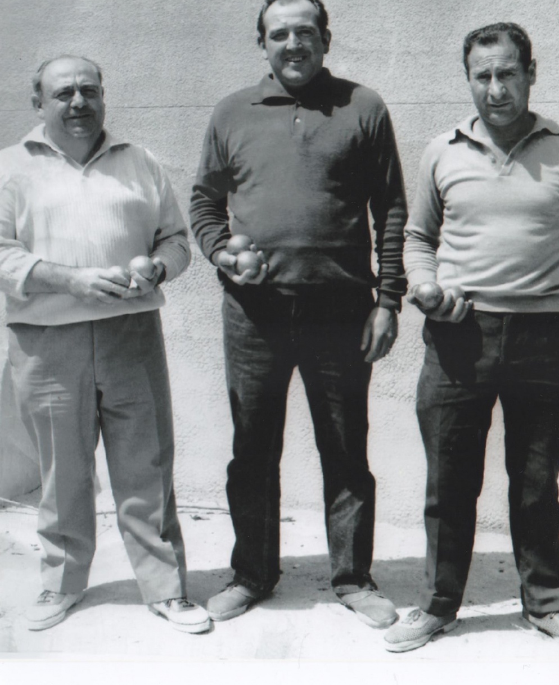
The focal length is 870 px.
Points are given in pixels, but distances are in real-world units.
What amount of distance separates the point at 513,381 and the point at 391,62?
5.61 ft

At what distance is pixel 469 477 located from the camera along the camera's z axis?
9.91 feet

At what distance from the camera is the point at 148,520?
322 centimetres

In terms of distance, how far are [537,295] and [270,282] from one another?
35.5 inches

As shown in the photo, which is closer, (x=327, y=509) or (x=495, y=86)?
(x=495, y=86)

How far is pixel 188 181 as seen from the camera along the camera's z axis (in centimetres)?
411

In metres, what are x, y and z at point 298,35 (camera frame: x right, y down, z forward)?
(0.07, -1.05, 2.96)

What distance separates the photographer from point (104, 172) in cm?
306

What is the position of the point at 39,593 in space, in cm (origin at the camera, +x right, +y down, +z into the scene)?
(-94, 98, 342)

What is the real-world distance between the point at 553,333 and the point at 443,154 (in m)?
0.70

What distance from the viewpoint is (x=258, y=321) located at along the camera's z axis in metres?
3.09

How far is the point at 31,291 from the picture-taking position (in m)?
3.03

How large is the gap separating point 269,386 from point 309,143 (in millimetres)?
872

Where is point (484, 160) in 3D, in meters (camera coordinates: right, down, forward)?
(0.67, -0.60, 2.85)

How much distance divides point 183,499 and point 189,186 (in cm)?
154

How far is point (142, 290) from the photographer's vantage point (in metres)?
2.99

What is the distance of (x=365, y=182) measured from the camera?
3077mm

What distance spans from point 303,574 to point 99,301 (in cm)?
147

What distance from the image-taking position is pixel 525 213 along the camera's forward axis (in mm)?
2817
